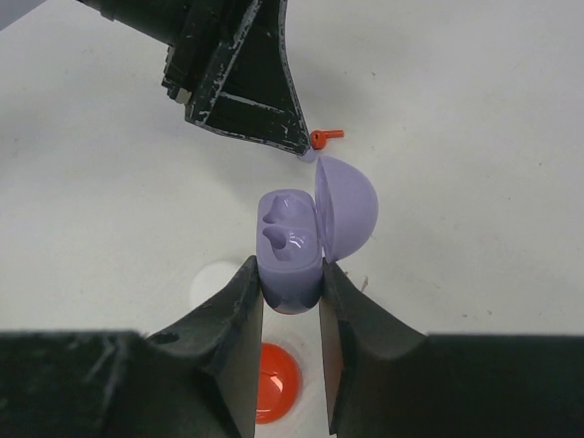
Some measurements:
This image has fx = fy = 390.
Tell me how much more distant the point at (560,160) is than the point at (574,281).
4.4cm.
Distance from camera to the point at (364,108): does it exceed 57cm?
No.
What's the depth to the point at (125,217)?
34.7cm.
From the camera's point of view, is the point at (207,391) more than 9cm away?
No.
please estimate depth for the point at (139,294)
30.8cm.
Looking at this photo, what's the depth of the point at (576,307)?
25.0cm.
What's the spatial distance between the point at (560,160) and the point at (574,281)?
10.2cm.
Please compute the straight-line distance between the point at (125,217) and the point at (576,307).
35.6cm.
